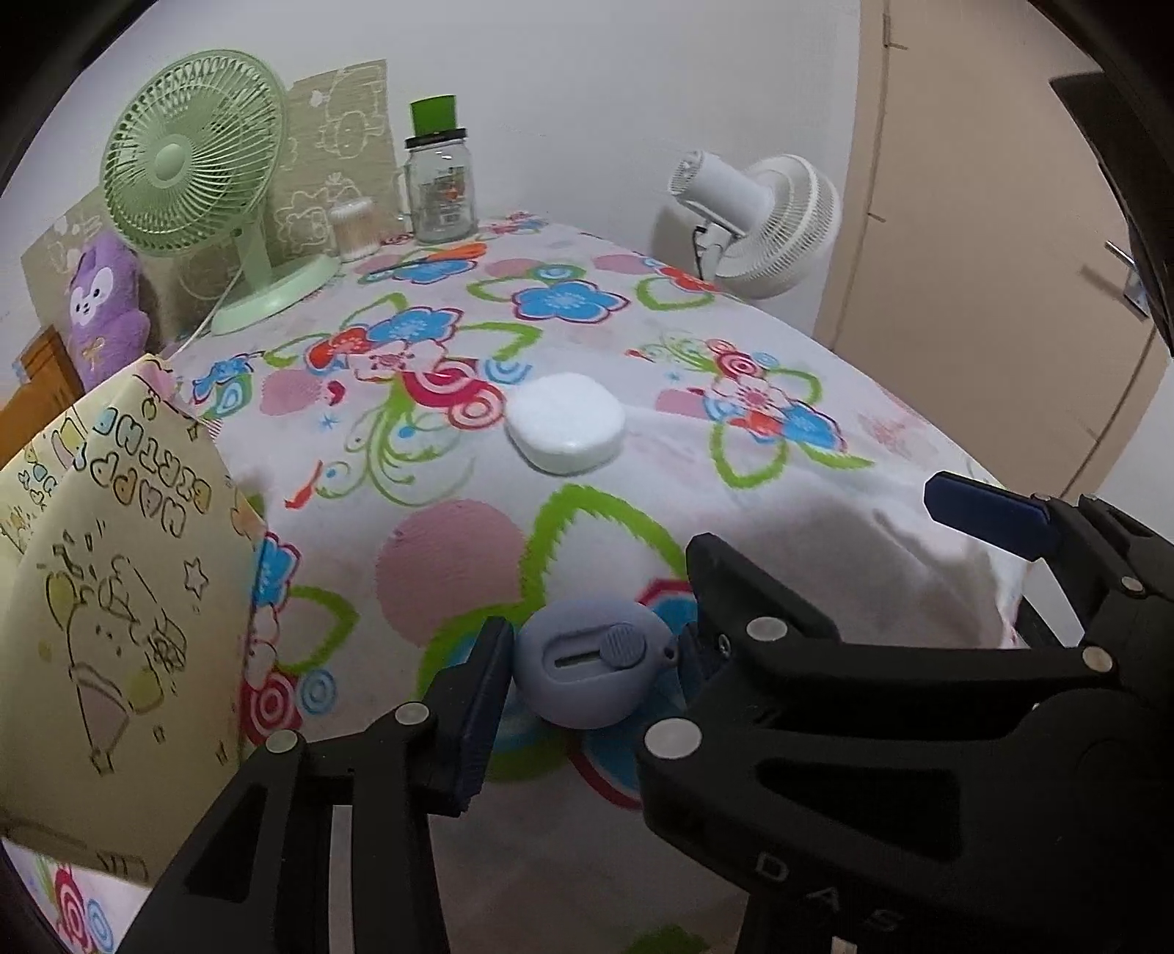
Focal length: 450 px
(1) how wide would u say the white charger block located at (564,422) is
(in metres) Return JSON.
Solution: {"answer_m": 0.05}
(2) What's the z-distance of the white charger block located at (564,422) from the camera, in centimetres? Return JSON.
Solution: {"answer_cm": 18}
